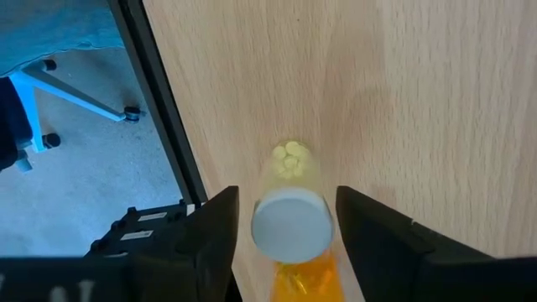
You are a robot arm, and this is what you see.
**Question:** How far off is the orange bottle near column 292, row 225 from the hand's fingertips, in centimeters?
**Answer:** 2.7 centimeters

